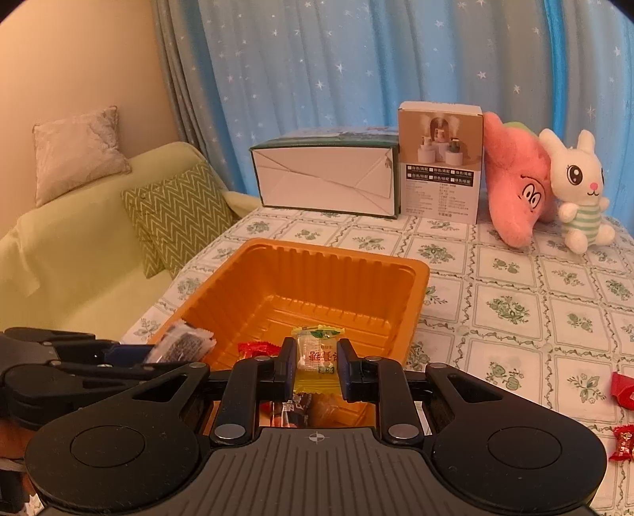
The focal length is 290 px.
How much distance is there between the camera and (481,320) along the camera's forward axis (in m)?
0.28

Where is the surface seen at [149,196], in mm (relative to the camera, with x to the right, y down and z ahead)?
(-649, -303, 1001)

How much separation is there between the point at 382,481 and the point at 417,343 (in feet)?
0.83

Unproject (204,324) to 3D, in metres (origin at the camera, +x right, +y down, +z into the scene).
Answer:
(-0.114, 0.051, 0.286)

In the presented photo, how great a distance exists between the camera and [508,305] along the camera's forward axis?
286mm

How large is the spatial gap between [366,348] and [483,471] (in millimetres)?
246

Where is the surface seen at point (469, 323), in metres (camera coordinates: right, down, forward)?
(0.161, 0.052, 0.279)

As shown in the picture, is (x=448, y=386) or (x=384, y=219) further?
(x=384, y=219)

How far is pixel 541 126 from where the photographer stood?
1.350 feet

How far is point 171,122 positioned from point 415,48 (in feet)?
4.23

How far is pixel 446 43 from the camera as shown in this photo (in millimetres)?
479

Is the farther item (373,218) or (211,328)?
(373,218)

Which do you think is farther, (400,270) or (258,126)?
(258,126)

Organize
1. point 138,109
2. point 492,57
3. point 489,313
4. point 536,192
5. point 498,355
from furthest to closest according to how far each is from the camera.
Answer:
point 138,109 > point 492,57 > point 536,192 > point 489,313 > point 498,355

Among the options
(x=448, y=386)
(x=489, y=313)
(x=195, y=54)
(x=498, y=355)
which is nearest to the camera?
(x=448, y=386)

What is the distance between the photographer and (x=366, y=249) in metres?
0.41

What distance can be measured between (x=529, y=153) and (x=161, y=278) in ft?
3.91

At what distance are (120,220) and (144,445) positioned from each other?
1.25 metres

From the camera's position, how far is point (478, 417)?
0.186 ft

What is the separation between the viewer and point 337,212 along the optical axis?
0.52 meters

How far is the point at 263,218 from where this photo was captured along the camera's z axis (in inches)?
21.47

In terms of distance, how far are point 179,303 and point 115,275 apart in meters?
0.93

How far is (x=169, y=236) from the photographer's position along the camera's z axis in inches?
40.64
